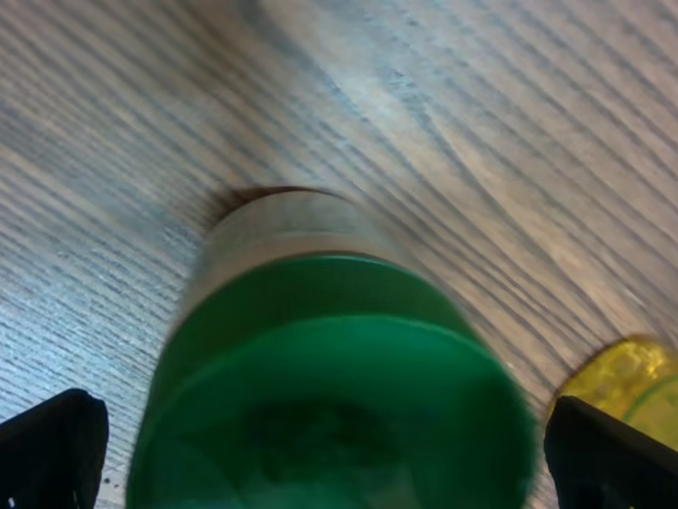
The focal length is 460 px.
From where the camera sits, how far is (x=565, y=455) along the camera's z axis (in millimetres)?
90

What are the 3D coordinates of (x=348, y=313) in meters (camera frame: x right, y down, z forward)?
(0.001, 0.008, 0.066)

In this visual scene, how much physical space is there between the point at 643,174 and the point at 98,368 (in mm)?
193

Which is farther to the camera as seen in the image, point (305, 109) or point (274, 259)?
point (305, 109)

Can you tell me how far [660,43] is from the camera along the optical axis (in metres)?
0.144

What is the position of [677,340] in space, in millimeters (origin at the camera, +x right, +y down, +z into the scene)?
(133, 34, 185)

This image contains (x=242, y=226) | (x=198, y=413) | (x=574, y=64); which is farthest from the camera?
(x=574, y=64)

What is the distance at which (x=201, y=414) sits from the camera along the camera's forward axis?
0.065 metres

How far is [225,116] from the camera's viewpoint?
0.423ft

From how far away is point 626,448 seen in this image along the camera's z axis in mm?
74

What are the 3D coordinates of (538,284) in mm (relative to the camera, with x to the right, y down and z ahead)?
(71, 11, 165)

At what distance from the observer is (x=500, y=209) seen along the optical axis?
0.502 ft

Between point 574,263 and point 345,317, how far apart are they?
129 mm

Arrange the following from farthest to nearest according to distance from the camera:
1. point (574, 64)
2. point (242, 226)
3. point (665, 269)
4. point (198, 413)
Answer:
point (665, 269) → point (574, 64) → point (242, 226) → point (198, 413)

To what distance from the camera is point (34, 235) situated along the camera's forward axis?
130 millimetres

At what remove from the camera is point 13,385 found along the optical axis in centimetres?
14.3

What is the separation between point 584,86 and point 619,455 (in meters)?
0.113

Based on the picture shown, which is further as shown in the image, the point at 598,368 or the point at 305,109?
the point at 598,368

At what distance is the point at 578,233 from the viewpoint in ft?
0.529

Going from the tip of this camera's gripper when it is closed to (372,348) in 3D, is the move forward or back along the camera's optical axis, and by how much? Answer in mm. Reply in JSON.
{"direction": "back", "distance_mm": 27}

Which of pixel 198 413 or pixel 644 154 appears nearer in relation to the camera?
pixel 198 413

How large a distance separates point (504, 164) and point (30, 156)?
0.461 feet

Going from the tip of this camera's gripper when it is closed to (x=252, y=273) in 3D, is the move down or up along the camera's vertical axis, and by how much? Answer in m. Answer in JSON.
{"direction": "up", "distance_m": 0.031}

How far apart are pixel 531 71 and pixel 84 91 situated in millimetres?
129

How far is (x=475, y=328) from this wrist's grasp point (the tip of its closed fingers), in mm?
89

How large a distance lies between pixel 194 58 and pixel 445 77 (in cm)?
7.2

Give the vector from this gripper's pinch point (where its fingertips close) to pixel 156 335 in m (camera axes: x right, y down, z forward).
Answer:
(-0.054, -0.008, 0.051)
